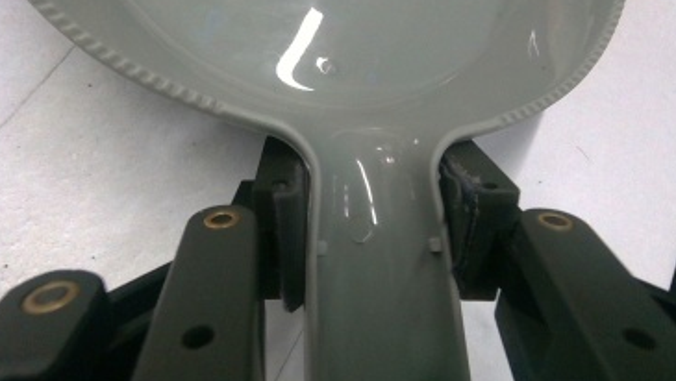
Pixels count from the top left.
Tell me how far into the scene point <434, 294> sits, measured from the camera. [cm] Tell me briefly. Approximately 8.1 centimeters.
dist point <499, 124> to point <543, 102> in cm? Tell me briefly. I'd say 1.5 centimeters.
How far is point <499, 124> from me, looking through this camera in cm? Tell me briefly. 10.1 centimeters or so.
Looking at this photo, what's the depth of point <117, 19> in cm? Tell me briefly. I'd say 9.7 centimeters.
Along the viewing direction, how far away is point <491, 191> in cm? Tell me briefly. The camera is 7.7 centimeters from point <491, 191>.
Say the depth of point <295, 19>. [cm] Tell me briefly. 11.3 centimeters.
